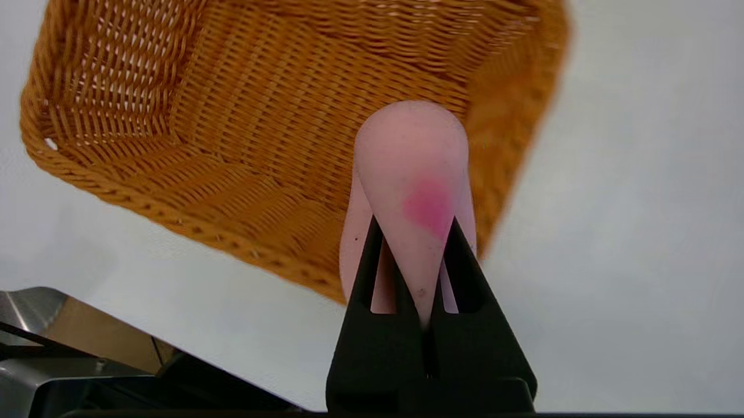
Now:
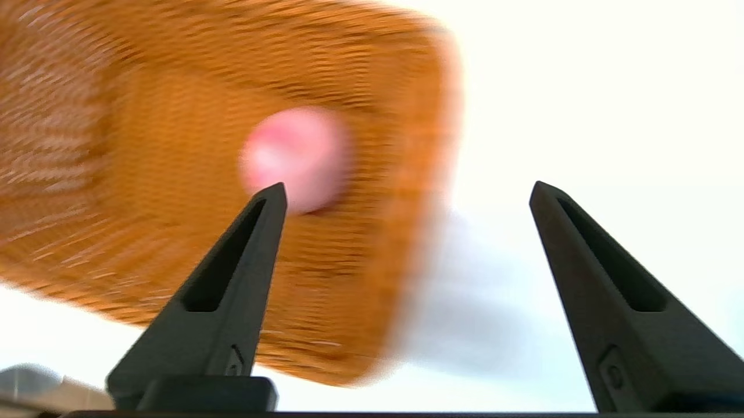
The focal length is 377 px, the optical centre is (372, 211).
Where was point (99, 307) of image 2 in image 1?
[167, 218]
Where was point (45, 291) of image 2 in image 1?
[111, 197]
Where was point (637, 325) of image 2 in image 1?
on the gripper
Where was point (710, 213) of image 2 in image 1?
out of view
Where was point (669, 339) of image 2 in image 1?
on the gripper
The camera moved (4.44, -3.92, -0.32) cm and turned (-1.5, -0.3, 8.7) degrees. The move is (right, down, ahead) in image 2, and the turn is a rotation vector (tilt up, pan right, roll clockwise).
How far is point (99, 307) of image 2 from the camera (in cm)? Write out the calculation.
Match in image 1: (167, 218)
Lens distortion: small
Corrected for the turn = (167, 218) rotated by (1.5, 0.3, -8.7) degrees = (172, 239)
Parallax in x = 172 − 99 = 73 px
Pixels from centre = 172 − 372 = -200 px
Depth = (focal length × move right − pixels from centre × move ahead) / parallax = (377 × 4.44 − (-200) × (-0.32)) / 73 = (1673.88 − 64) / 73 = 1609.88 / 73 = 22.1 cm
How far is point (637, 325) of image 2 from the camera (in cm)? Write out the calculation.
Match in image 1: it moves with the camera, so can't triangulate
Estimated depth ≈ 7.7 cm
